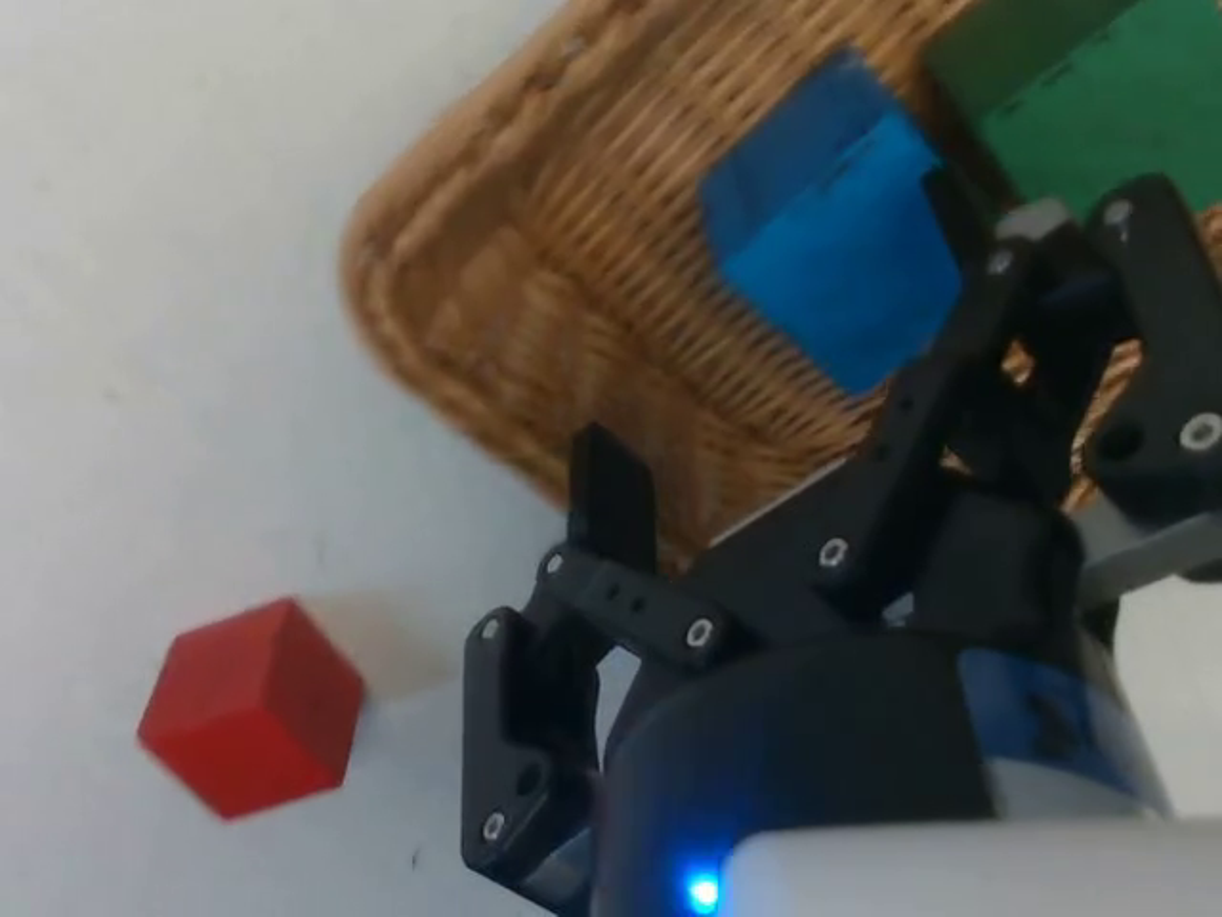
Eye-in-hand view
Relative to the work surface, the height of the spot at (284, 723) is 4.7 centimetres.
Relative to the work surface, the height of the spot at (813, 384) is 1.5 centimetres.
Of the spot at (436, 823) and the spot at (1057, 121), the spot at (1057, 121) is higher.
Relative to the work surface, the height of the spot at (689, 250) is 1.6 centimetres.
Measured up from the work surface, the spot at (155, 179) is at 0.0 centimetres.
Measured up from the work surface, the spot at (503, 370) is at 5.2 centimetres.
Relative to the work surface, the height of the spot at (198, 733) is 4.9 centimetres.
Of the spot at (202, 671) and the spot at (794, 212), the spot at (794, 212) is higher.
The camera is 29.6 centimetres above the work surface.
